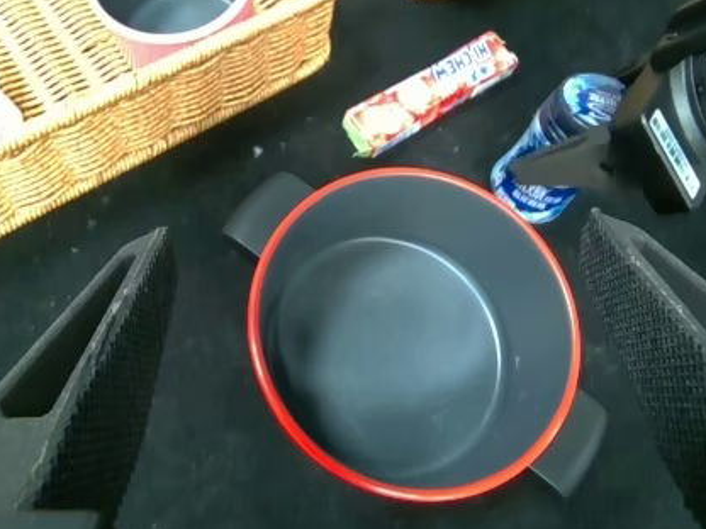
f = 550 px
[request] Can you estimate how far the surface at x=667, y=238 is from the red-pink candy stick at x=430, y=94 in cm? Number only.
[reply] 17.7
[request] Which is closer to the camera if you compare the surface at x=555, y=353 and the red-pink candy stick at x=430, y=94?
[reply] surface at x=555, y=353
[request] depth check: the surface at x=22, y=492 vs the surface at x=537, y=273, which is farther
[reply] surface at x=537, y=273
[request] Tell me whether the surface at x=33, y=121 is closer to the camera than the surface at x=667, y=238. Return a boolean.
[reply] true
[request] What's the depth to the surface at x=233, y=204 in cm? Number only.
[reply] 31.2
[request] Tell me the distance from the viewpoint to the surface at x=698, y=183. In cm, please. Number only.
[reply] 22.6
[request] Compute the norm of the vector from the surface at x=33, y=121 to the surface at x=233, y=204. In cm, please. Number only.
[reply] 10.9
